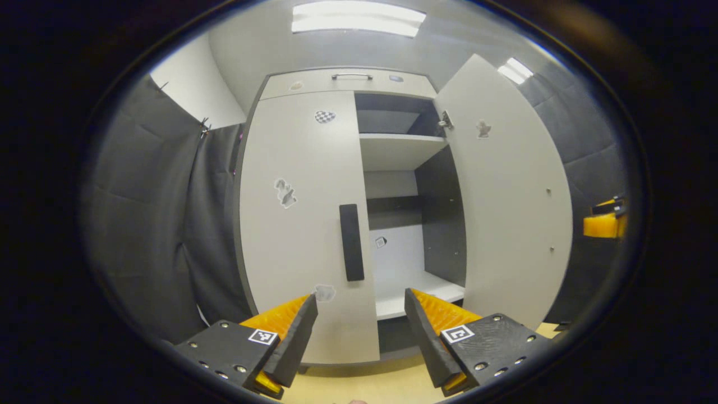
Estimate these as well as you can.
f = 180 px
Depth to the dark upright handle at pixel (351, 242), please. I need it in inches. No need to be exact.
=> 11 in.
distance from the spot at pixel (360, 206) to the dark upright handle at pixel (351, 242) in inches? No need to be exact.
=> 3 in.
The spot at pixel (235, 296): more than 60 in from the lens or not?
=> No.
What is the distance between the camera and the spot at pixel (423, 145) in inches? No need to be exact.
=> 17 in.
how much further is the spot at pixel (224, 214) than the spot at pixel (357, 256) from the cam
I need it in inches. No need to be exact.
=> 19 in.
